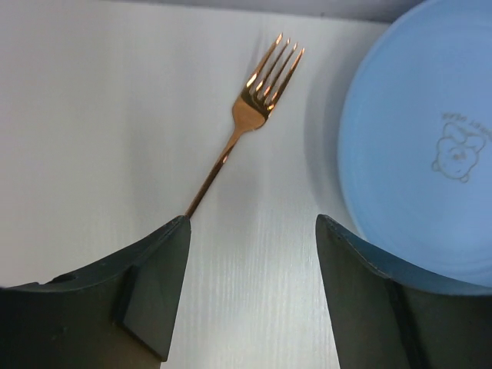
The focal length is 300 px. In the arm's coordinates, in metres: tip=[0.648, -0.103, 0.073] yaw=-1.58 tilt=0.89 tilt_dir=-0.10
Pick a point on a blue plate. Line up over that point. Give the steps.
Blue plate: at (415, 154)
Where the gripper would land: (244, 214)
Gap right in the picture ~ 0.117 m
Gap up in the picture ~ 0.040 m
Picture right, in the arm's axes = (cos(yaw), sin(yaw)) = (cos(-1.58), sin(-1.58)) = (-0.009, -1.000)
Picture up, in the arm's axes = (-sin(yaw), cos(yaw)) = (1.000, -0.009)
Move = gap right * picture right + gap up * picture up = 0.117 * (-0.009, -1.000) + 0.040 * (1.000, -0.009) = (0.039, -0.117) m
Goal = tip + move = (0.648, -0.103) + (0.039, -0.117) = (0.687, -0.220) m
Length of the move = sqrt(0.039**2 + (-0.117)**2) = 0.123 m
Lined up before the move (within 0.02 m)? 0.123 >= 0.02, so no
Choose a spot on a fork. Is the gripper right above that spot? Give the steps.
Fork: at (250, 115)
Where the gripper would land: (244, 214)
Gap right in the picture ~ 0.004 m
Gap up in the picture ~ 0.064 m
Picture right, in the arm's axes = (cos(yaw), sin(yaw)) = (cos(-1.58), sin(-1.58)) = (-0.009, -1.000)
Picture up, in the arm's axes = (-sin(yaw), cos(yaw)) = (1.000, -0.009)
Move = gap right * picture right + gap up * picture up = 0.004 * (-0.009, -1.000) + 0.064 * (1.000, -0.009) = (0.064, -0.005) m
Goal = tip + move = (0.648, -0.103) + (0.064, -0.005) = (0.712, -0.108) m
Length of the move = sqrt(0.064**2 + (-0.005)**2) = 0.064 m
Lined up (within 0.02 m)? 0.064 >= 0.02, so no
